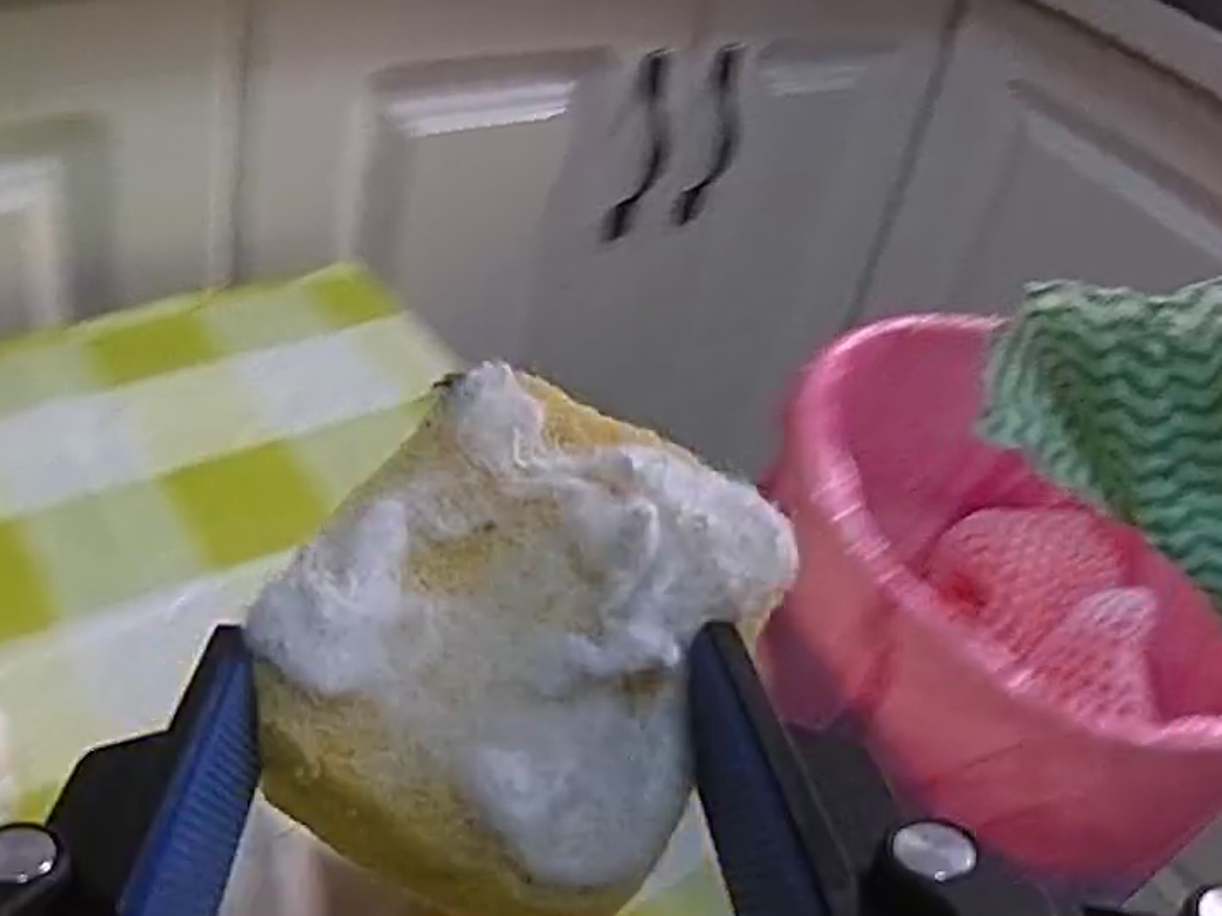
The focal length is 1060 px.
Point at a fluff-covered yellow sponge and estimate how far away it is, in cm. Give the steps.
Position in the image: (466, 653)
Endpoints: (303, 549), (686, 741)
Size in the image = √((686 - 303)² + (741 - 549)²) = 428 px
True size ≈ 5.0 cm
Depth = focal length × true size / size in the image = 1060 × 5.0 / 428 = 12.4 cm
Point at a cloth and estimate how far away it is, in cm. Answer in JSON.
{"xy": [1202, 404], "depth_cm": 18.2}
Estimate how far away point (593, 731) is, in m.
0.114
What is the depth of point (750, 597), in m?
0.126
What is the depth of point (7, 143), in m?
0.417
